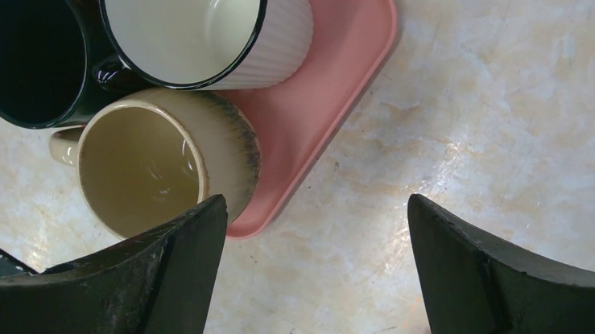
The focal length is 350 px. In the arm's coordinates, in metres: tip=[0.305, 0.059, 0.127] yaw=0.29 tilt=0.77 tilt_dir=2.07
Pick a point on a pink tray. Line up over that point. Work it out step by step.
Pink tray: at (296, 111)
Where the gripper would land: (350, 163)
Gap right in the picture: about -0.040 m
Gap up in the picture: about 0.038 m
Picture right, in the arm's axes = (cos(yaw), sin(yaw)) = (cos(0.29), sin(0.29)) = (0.958, 0.286)
Picture up, in the arm's axes = (-sin(yaw), cos(yaw)) = (-0.286, 0.958)
Move = gap right * picture right + gap up * picture up = -0.040 * (0.958, 0.286) + 0.038 * (-0.286, 0.958) = (-0.049, 0.025) m
Goal = tip + move = (0.305, 0.059) + (-0.049, 0.025) = (0.256, 0.084) m
Length of the move = sqrt((-0.049)^2 + 0.025^2) = 0.055 m
Lined up before moving (within 0.02 m)? 0.055 >= 0.02, so no
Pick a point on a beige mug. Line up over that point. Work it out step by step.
Beige mug: at (163, 152)
Where the gripper would land: (350, 163)
Gap right in the picture: about -0.122 m
Gap up in the picture: about 0.010 m
Picture right, in the arm's axes = (cos(yaw), sin(yaw)) = (cos(0.29), sin(0.29)) = (0.958, 0.286)
Picture up, in the arm's axes = (-sin(yaw), cos(yaw)) = (-0.286, 0.958)
Move = gap right * picture right + gap up * picture up = -0.122 * (0.958, 0.286) + 0.010 * (-0.286, 0.958) = (-0.120, -0.025) m
Goal = tip + move = (0.305, 0.059) + (-0.120, -0.025) = (0.185, 0.034) m
Length of the move = sqrt((-0.120)^2 + (-0.025)^2) = 0.123 m
Lined up before moving (within 0.02 m)? 0.123 >= 0.02, so no
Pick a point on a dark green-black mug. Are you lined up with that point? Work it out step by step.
Dark green-black mug: at (56, 77)
Where the gripper would land: (350, 163)
Gap right in the picture: about -0.198 m
Gap up in the picture: about 0.061 m
Picture right, in the arm's axes = (cos(yaw), sin(yaw)) = (cos(0.29), sin(0.29)) = (0.958, 0.286)
Picture up, in the arm's axes = (-sin(yaw), cos(yaw)) = (-0.286, 0.958)
Move = gap right * picture right + gap up * picture up = -0.198 * (0.958, 0.286) + 0.061 * (-0.286, 0.958) = (-0.207, 0.002) m
Goal = tip + move = (0.305, 0.059) + (-0.207, 0.002) = (0.098, 0.061) m
Length of the move = sqrt((-0.207)^2 + 0.002^2) = 0.207 m
Lined up (within 0.02 m)? 0.207 >= 0.02, so no
